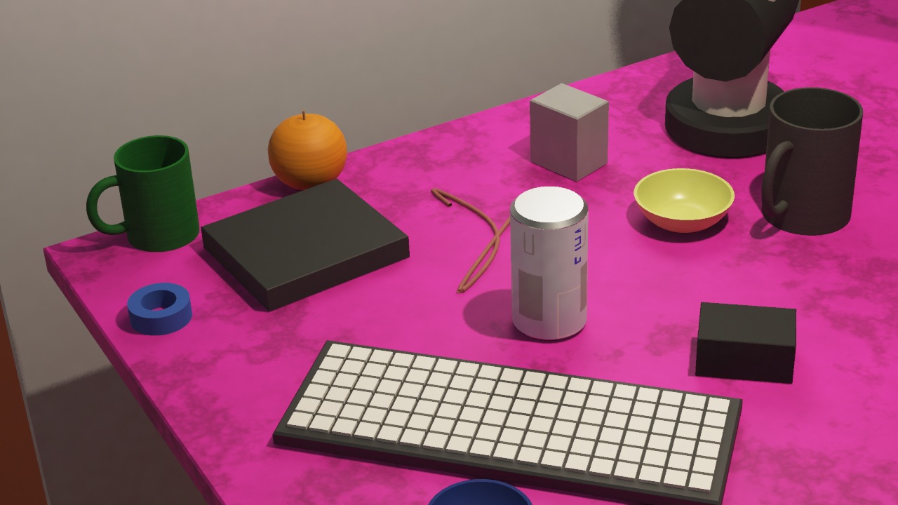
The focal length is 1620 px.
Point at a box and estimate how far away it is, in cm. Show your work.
Position in the image: (304, 243)
Opposite edges: (229, 271), (379, 213)
Size in the image = √((379 − 229)² + (271 − 213)²) = 161 px
Actual size ≈ 15.5 cm
Distance from the camera = focal length × actual size / size in the image = 1620 × 15.5 / 161 = 156.0 cm
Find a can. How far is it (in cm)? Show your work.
Position in the image: (548, 263)
Opposite edges: (548, 186), (548, 340)
Size in the image = 340 − 186 = 154 px
Actual size ≈ 13.3 cm
Distance from the camera = focal length × actual size / size in the image = 1620 × 13.3 / 154 = 139.9 cm
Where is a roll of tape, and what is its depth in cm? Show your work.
Position in the image: (162, 318)
Opposite edges: (129, 314), (190, 304)
Size in the image = √((190 − 129)² + (314 − 304)²) = 62 px
Actual size ≈ 5.4 cm
Distance from the camera = focal length × actual size / size in the image = 1620 × 5.4 / 62 = 141.1 cm
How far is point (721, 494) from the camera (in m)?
1.214
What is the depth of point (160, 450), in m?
2.020
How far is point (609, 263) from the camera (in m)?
1.504
